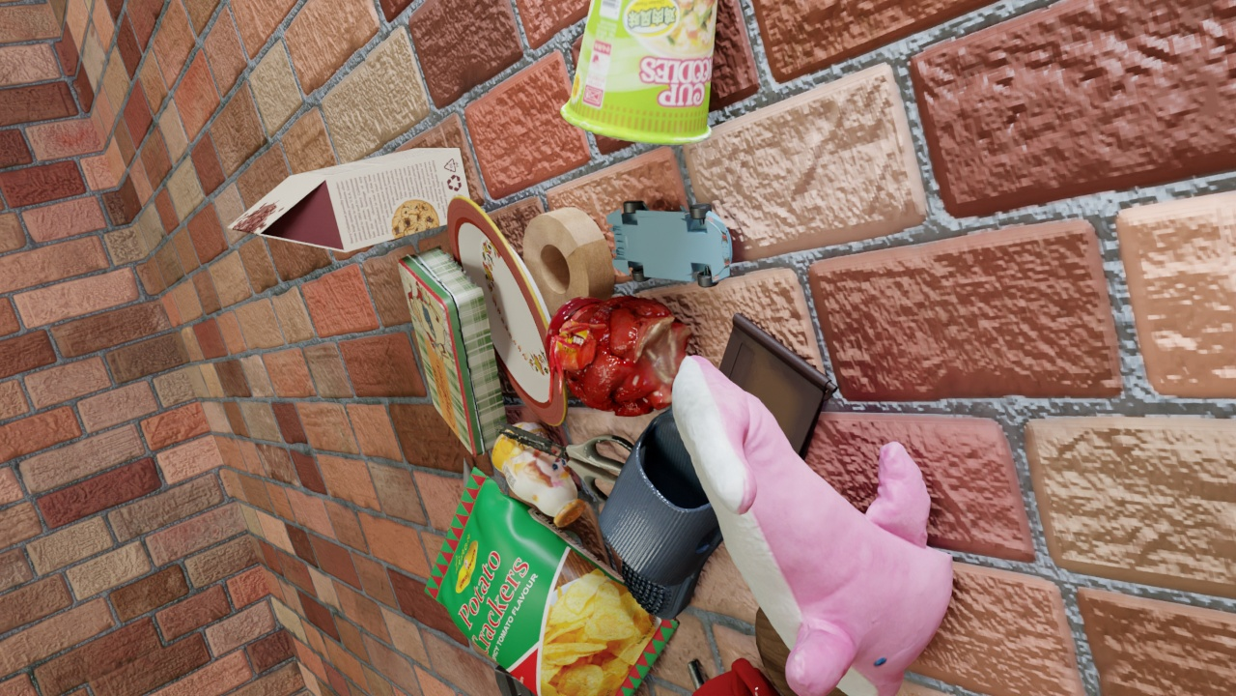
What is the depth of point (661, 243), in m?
0.620
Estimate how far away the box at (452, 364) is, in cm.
92.0
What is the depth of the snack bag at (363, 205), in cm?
85.1
